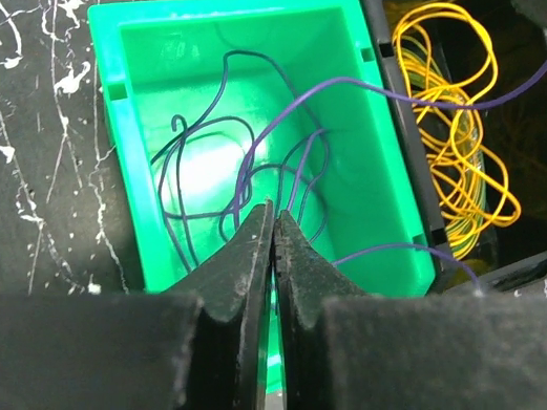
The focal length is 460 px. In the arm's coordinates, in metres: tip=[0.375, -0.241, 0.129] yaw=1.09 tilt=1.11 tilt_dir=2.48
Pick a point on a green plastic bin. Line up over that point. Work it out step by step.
Green plastic bin: pixel (164, 40)
Going straight down, the gripper lands at: (208, 232)
Error right in the image ≈ -0.035 m
Error up in the image ≈ 0.078 m
Image right, in the arm's axes = (cos(yaw), sin(yaw)) = (cos(1.09), sin(1.09)) = (0.462, 0.887)
Image up, in the arm's axes = (-sin(yaw), cos(yaw)) = (-0.887, 0.462)
Move = error right × image right + error up × image up = -0.035 × (0.462, 0.887) + 0.078 × (-0.887, 0.462) = (-0.085, 0.005) m
New position = tip + move = (0.375, -0.241) + (-0.085, 0.005) = (0.290, -0.236) m
Length of the move = √((-0.085)² + 0.005²) = 0.085 m
Lined up to begin with (within 0.02 m)? 0.085 ≥ 0.02, so no
